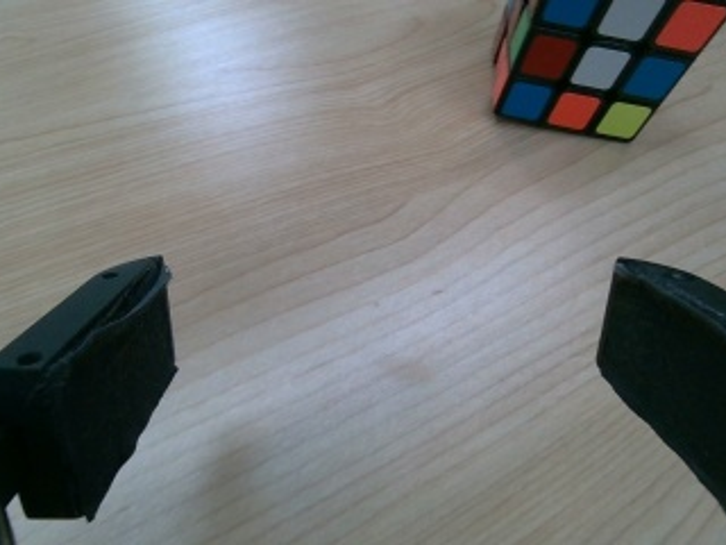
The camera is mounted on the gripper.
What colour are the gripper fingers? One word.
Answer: Black
Determine the distance from the cube located at <609, 62> to the point at <87, 253>. Answer in cm. Tell me briefly.
Answer: The distance is about 18.4 centimetres.
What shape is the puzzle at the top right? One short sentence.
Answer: It's a cube.
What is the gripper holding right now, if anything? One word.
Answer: Nothing
what depth is the point at <171, 169> at
Answer in cm. Tell me briefly.
Answer: 17.3 centimetres from the camera.
